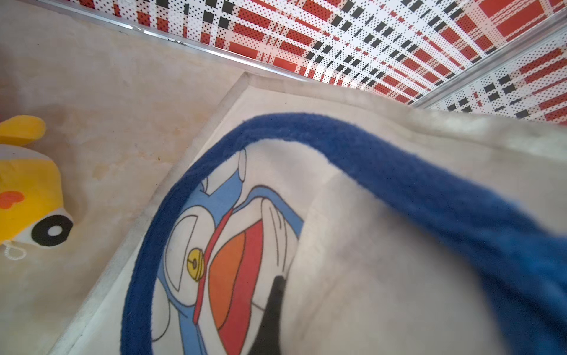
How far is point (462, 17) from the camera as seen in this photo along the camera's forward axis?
480mm

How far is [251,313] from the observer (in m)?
0.102

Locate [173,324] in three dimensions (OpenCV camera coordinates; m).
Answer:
(-0.075, 0.093, 0.132)

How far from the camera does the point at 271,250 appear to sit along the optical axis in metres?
0.106

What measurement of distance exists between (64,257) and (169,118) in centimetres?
22.1

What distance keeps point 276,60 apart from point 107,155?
428 mm

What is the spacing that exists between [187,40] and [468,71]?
2.772 feet

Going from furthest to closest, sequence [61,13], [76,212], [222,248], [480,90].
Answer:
[480,90], [61,13], [76,212], [222,248]

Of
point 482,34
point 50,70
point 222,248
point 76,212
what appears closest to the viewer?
point 222,248

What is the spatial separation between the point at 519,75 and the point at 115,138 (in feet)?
3.242

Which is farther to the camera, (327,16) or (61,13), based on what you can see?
(327,16)

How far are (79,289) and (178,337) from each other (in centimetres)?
20.6

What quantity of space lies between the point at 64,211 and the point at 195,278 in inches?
8.08

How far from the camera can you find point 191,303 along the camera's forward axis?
0.127 metres

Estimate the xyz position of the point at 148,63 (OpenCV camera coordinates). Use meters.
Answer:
(-0.245, -0.188, 0.356)

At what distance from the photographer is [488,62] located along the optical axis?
0.611 meters

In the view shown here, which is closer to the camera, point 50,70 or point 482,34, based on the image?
point 50,70

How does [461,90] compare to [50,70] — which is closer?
[50,70]

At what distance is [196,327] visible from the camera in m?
0.120

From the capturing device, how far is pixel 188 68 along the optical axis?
15.41 inches

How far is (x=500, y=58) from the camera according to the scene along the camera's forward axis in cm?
59.1

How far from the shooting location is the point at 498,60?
0.596 meters

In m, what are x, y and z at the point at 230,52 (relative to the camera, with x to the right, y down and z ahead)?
(-0.132, -0.276, 0.478)
